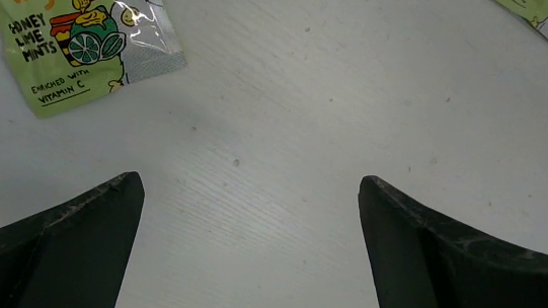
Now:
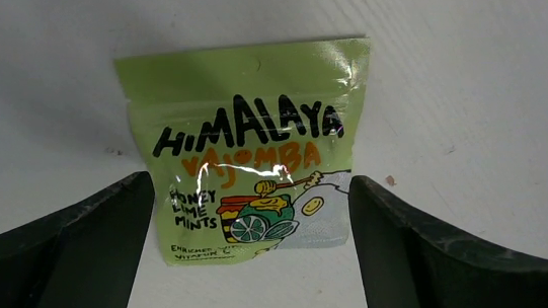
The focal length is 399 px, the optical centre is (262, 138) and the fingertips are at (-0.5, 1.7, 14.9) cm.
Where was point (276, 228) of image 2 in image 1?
[107, 43]
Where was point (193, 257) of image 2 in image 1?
[55, 98]
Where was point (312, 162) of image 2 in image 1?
out of view
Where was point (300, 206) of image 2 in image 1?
[118, 16]
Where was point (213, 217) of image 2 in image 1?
[50, 40]
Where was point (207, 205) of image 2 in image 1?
[40, 29]
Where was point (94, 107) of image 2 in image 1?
out of view
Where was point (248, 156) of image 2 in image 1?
out of view
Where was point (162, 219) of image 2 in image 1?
[14, 61]
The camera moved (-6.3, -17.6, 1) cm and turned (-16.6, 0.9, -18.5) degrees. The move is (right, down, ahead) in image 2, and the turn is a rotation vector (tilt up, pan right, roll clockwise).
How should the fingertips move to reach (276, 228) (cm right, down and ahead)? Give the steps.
Match in image 1: (107, 43)
Lens distortion: small
With the camera's turn undone = (107, 43) rotated by (16.6, -0.9, 18.5) degrees = (141, -147)
Parallax in y = -147 − 228 = -375 px
Pixels from centre = -147 − 138 = -285 px
Depth = (focal length × move down − pixels from centre × move ahead) / parallax = (399 × (-17.6) − (-285) × 1) / (-375) = (-7022.4 − (-285)) / (-375) = -6737.4 / (-375) = 18.0 cm
Right of the camera = (x − centre x) × depth / focal length = (276 − 262) × 18.0 / 399 = 0.6 cm
Down from the camera = (y − centre y) × depth / focal length = (228 − 138) × 18.0 / 399 = 4.1 cm
From the fingertips = (right, down, depth) − fingertips = (0.6, 4.1, 18.0) − (-0.5, 1.7, 14.9) = (1.1, 2.4, 3.1) cm
Between the fingers? no
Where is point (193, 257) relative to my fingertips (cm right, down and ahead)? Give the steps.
Match in image 1: (55, 98)
Lens distortion: small
With the camera's turn undone = (55, 98) rotated by (16.6, -0.9, 18.5) degrees = (71, -100)
Parallax in y = -100 − 257 = -357 px
Pixels from centre = -100 − 138 = -238 px
Depth = (focal length × move down − pixels from centre × move ahead) / parallax = (399 × (-17.6) − (-238) × 1) / (-357) = (-7022.4 − (-238)) / (-357) = -6784.4 / (-357) = 19.0 cm
Right of the camera = (x − centre x) × depth / focal length = (193 − 262) × 19.0 / 399 = -3.3 cm
Down from the camera = (y − centre y) × depth / focal length = (257 − 138) × 19.0 / 399 = 5.7 cm
From the fingertips = (right, down, depth) − fingertips = (-3.3, 5.7, 19.0) − (-0.5, 1.7, 14.9) = (-2.8, 4.0, 4.1) cm
Between the fingers? no
